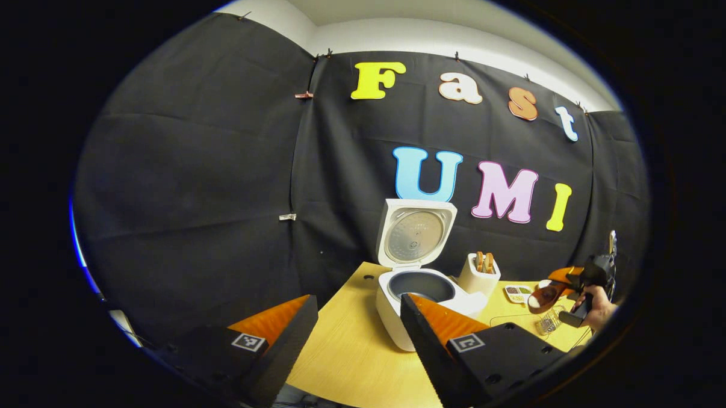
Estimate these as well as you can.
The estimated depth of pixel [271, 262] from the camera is 818 mm.
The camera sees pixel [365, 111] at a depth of 884 mm.
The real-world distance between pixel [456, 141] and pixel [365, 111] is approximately 480 mm.
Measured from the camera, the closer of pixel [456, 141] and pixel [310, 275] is pixel [456, 141].
